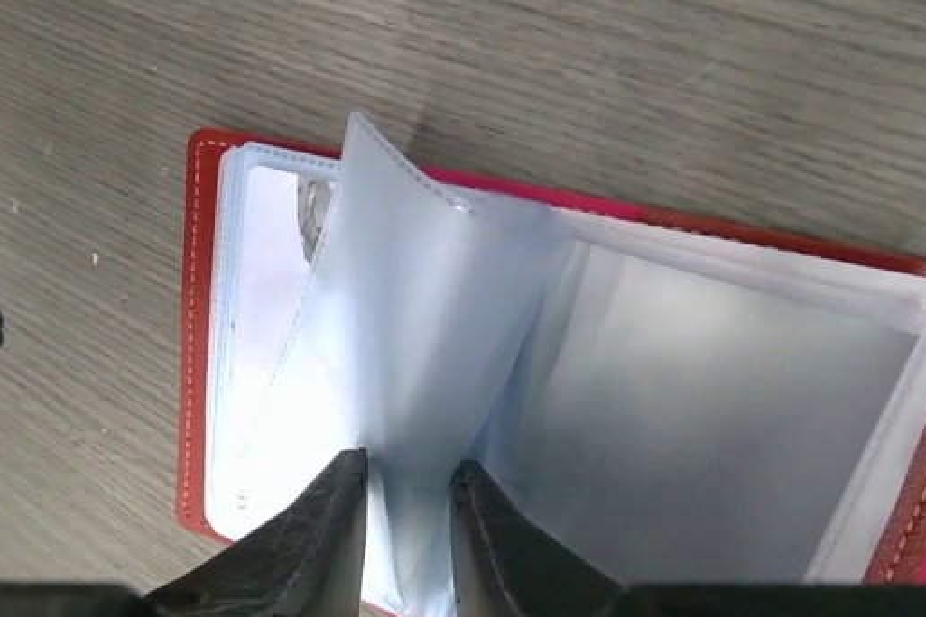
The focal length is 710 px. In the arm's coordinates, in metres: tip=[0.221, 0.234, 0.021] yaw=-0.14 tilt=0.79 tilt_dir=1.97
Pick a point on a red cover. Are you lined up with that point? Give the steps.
Red cover: pixel (916, 552)
Going straight down, the gripper lands at: (406, 470)
Error right in the image ≈ 0.091 m
Error up in the image ≈ -0.001 m
Image right, in the arm's axes = (cos(yaw), sin(yaw)) = (cos(-0.14), sin(-0.14)) = (0.990, -0.140)
Image up, in the arm's axes = (-sin(yaw), cos(yaw)) = (0.140, 0.990)
Move = error right * image right + error up * image up = 0.091 * (0.990, -0.140) + (-0.001) * (0.140, 0.990) = (0.090, -0.014) m
New position = tip + move = (0.221, 0.234) + (0.090, -0.014) = (0.311, 0.220) m
Length of the move = sqrt(0.090^2 + (-0.014)^2) = 0.091 m
Lined up (within 0.02 m)? 0.091 >= 0.02, so no
